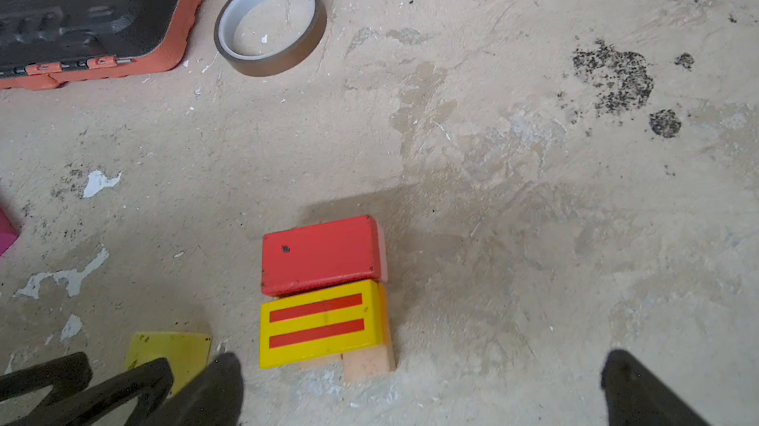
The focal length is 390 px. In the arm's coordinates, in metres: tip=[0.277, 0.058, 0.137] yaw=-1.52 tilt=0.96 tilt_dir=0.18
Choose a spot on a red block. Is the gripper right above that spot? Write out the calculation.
Red block: pixel (330, 253)
Going straight down, the gripper lands at: (459, 373)
Gap right in the picture ≈ -0.057 m
Gap up in the picture ≈ 0.052 m
Picture right, in the arm's axes = (cos(yaw), sin(yaw)) = (cos(-1.52), sin(-1.52)) = (0.051, -0.999)
Picture up, in the arm's axes = (-sin(yaw), cos(yaw)) = (0.999, 0.051)
Move = gap right × picture right + gap up × picture up = -0.057 × (0.051, -0.999) + 0.052 × (0.999, 0.051) = (0.049, 0.060) m
Target = tip + move = (0.277, 0.058) + (0.049, 0.060) = (0.326, 0.118) m
Length of the move = √(0.049² + 0.060²) = 0.077 m
Lined up (within 0.02 m)? 0.077 ≥ 0.02, so no
